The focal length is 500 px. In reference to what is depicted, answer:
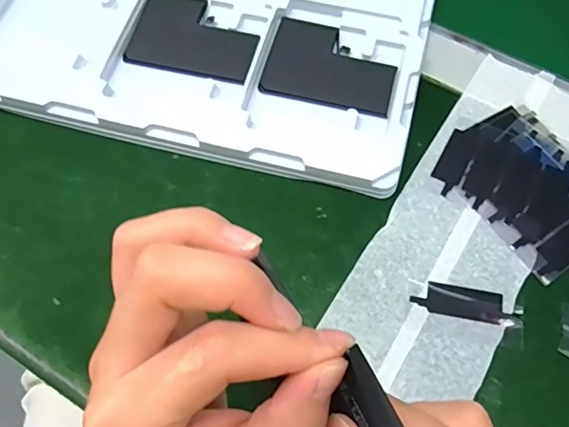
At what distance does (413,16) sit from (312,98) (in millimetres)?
97

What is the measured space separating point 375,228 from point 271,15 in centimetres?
17.5

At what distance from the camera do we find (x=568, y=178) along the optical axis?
321mm

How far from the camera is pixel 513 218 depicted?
31.1 cm

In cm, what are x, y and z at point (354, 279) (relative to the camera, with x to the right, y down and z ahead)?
(4.2, 3.9, 29.9)

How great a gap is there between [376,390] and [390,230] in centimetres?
17.3

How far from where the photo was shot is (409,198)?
32.1 centimetres

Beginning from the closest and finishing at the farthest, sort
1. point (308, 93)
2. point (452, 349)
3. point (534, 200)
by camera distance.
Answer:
1. point (452, 349)
2. point (534, 200)
3. point (308, 93)

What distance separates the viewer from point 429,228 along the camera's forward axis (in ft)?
1.03

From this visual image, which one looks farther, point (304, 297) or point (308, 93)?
point (308, 93)

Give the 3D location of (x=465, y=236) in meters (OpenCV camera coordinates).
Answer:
(0.113, 0.014, 0.310)

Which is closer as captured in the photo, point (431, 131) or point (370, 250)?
point (370, 250)

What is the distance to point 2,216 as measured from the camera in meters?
0.31

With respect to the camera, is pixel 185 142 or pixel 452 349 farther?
pixel 185 142

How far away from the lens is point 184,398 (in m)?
0.14

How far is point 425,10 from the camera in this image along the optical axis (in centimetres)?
36.2

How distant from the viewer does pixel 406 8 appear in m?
0.36

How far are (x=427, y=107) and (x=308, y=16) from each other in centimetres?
10.9

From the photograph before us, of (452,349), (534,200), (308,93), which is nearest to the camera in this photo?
(452,349)

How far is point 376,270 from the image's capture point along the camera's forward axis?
0.989 ft

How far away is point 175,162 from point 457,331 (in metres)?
0.20

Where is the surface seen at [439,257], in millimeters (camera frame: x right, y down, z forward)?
(95, 27, 304)

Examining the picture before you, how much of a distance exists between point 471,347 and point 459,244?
62 mm
